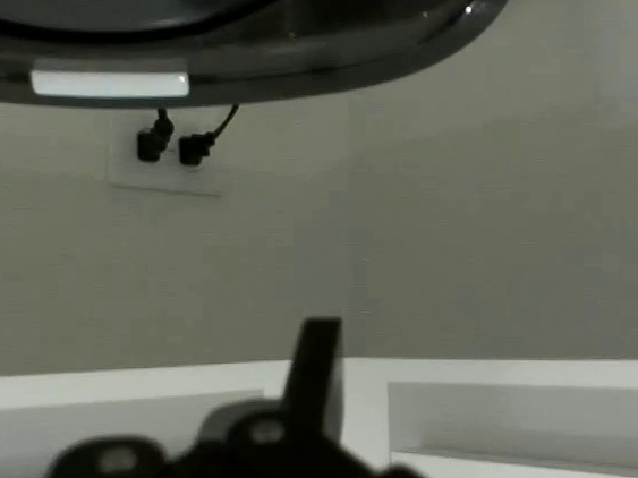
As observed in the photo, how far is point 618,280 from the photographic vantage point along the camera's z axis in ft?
2.124

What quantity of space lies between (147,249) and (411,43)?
54.5cm

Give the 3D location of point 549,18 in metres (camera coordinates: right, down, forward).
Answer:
(0.203, -0.195, 0.721)

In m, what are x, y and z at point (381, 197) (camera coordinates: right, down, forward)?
(0.064, -0.042, 0.841)

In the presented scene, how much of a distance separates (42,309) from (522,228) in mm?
399

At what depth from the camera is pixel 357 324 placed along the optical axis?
850 mm

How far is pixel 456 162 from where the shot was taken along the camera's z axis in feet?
2.547

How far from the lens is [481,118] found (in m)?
0.762

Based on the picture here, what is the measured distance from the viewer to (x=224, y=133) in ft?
2.584

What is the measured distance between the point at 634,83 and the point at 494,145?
13.8 centimetres

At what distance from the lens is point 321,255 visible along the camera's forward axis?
2.794 feet

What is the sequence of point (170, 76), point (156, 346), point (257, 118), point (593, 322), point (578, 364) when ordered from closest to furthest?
point (170, 76), point (578, 364), point (593, 322), point (156, 346), point (257, 118)

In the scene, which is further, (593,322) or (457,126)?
(457,126)

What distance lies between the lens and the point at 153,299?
2.389ft

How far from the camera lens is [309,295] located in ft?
2.754

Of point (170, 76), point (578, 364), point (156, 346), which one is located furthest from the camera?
point (156, 346)

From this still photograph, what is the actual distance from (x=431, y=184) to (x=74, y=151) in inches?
12.60

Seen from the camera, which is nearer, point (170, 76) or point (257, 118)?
point (170, 76)

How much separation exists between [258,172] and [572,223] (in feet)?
0.993

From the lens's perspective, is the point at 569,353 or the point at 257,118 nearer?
the point at 569,353

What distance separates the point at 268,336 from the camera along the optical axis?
80.0 centimetres

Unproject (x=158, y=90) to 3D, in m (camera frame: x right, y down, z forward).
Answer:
(-0.042, -0.039, 0.226)

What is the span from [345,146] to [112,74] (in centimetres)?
66.7
